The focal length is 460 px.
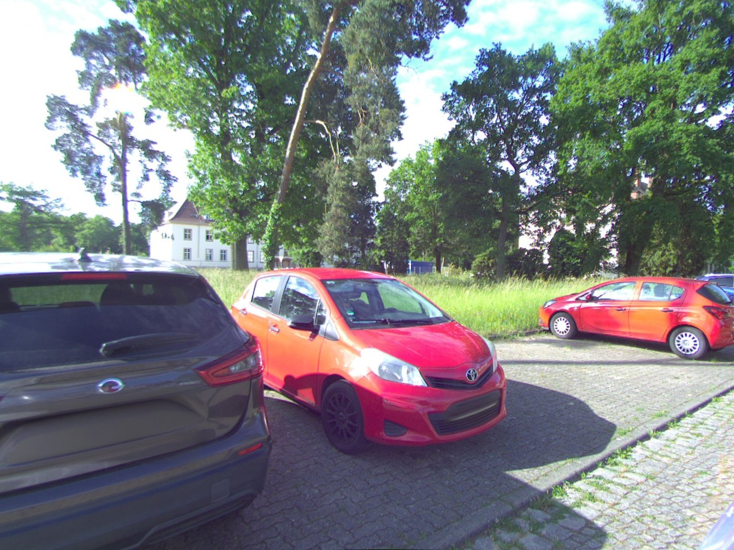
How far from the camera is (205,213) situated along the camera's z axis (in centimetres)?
3108

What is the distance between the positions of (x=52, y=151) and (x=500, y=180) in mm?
36333

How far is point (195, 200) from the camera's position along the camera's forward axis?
31387 millimetres

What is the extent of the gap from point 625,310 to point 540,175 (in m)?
24.8

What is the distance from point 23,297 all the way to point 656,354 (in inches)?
376

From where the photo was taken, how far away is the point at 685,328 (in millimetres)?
8319

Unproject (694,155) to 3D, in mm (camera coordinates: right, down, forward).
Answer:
(22358, -7865, 29996)

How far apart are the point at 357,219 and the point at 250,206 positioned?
88.4 feet

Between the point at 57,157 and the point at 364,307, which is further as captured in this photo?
the point at 57,157

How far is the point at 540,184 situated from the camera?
31.1 meters

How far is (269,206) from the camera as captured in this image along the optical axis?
93.8 feet

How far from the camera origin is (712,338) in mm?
8052

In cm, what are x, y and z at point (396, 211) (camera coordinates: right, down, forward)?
(353, -720, 5360)

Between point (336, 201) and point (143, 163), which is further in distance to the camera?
point (143, 163)

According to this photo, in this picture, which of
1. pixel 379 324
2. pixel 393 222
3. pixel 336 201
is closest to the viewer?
pixel 379 324

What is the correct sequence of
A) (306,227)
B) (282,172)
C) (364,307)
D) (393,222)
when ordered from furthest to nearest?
(393,222), (306,227), (282,172), (364,307)

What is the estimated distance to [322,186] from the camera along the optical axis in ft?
88.5

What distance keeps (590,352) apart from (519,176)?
90.2 ft

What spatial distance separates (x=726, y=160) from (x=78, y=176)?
5045cm

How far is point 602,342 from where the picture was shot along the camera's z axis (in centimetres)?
941

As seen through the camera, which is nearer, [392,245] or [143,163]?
[143,163]

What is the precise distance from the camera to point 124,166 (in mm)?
42602

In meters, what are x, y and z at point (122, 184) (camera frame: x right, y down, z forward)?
(-20.77, -7.43, 39.71)
